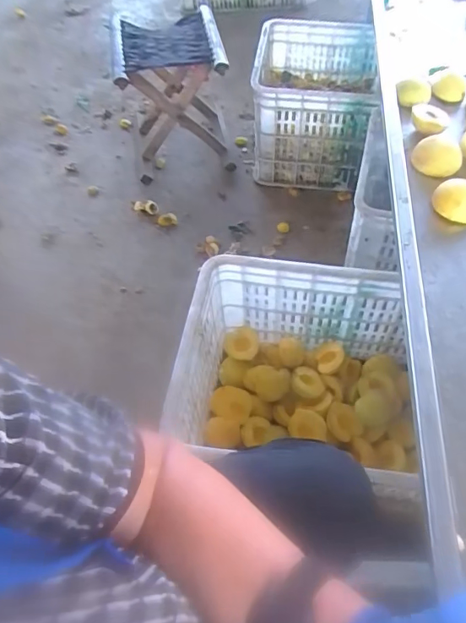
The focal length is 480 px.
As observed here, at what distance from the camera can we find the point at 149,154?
4.728 ft

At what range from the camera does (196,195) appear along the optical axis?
4.432 ft

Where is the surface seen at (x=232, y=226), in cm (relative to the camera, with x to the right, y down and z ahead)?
(0.1, -22.3, 128.2)

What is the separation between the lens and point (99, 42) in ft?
6.247

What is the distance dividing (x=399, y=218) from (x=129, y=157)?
108.4 cm

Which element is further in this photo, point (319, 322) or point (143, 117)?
point (143, 117)

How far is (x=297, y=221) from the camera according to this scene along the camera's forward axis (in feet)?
4.251

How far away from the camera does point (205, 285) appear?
0.802 meters

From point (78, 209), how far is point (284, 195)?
1.916 ft

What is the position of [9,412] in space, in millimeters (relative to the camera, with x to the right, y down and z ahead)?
(-107, 48, 231)

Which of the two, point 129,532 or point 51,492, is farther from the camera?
point 129,532

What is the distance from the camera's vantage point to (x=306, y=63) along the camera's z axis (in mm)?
1445

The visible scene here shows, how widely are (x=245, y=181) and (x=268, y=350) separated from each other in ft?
2.126

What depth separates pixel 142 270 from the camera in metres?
1.205

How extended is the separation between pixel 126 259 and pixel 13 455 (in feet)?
3.449

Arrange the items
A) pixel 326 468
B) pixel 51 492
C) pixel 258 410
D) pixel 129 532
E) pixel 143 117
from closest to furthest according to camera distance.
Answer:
1. pixel 51 492
2. pixel 129 532
3. pixel 326 468
4. pixel 258 410
5. pixel 143 117

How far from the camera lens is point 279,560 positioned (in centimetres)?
29.9

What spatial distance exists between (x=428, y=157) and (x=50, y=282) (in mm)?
909

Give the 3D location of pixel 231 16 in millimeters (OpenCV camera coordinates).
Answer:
(-2, -1302, 2188)

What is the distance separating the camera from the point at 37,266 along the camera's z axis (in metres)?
1.254

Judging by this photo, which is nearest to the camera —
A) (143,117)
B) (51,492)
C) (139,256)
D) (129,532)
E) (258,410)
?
(51,492)

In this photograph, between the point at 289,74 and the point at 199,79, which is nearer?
the point at 199,79

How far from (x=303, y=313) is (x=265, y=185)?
59.9cm
